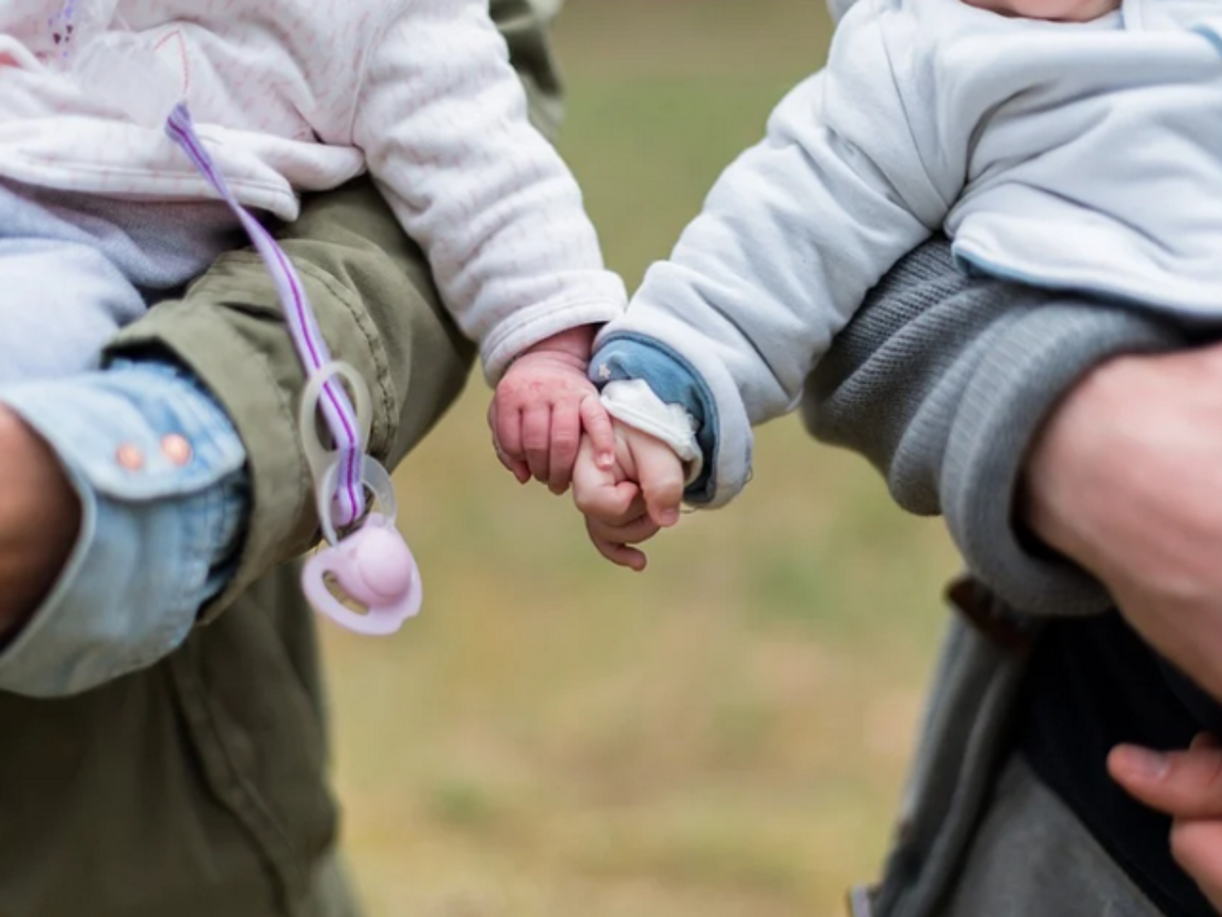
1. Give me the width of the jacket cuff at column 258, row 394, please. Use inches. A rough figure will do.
Close to 4 inches.
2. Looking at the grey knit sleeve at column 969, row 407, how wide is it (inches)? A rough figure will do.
Approximately 6 inches.
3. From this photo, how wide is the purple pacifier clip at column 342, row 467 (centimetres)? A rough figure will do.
I'd say 2 centimetres.
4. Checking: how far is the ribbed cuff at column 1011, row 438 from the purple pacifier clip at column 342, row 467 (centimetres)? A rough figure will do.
It's about 25 centimetres.
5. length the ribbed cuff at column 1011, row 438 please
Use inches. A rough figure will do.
Probably 4 inches.
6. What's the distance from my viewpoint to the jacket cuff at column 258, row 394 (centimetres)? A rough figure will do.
That's 79 centimetres.
